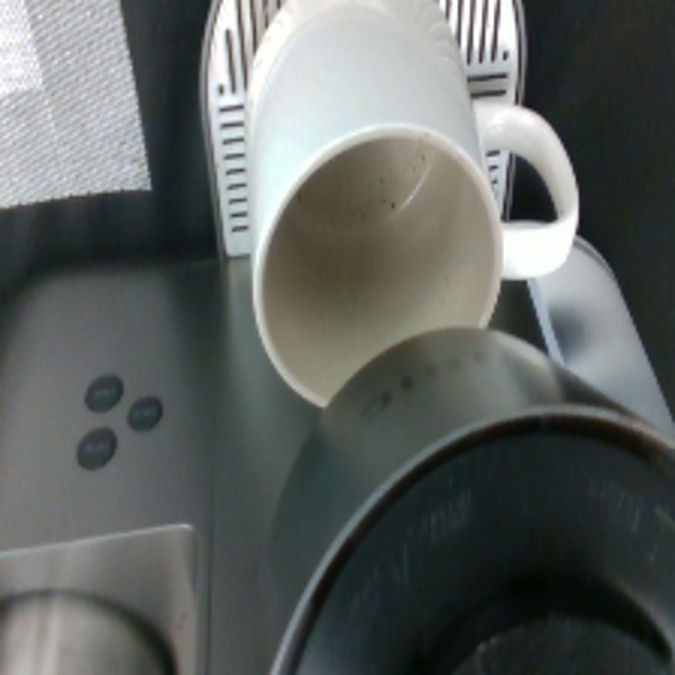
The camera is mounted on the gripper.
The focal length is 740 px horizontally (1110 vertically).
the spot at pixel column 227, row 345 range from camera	34.5 centimetres
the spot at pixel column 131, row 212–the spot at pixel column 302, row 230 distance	9.7 centimetres
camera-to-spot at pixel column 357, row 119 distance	25.3 centimetres
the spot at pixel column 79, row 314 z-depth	36.1 centimetres
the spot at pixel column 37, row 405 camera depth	33.0 centimetres
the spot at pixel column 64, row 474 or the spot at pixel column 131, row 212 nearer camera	The spot at pixel column 64, row 474
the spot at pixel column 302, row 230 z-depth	34.7 centimetres
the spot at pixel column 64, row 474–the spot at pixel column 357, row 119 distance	15.9 centimetres
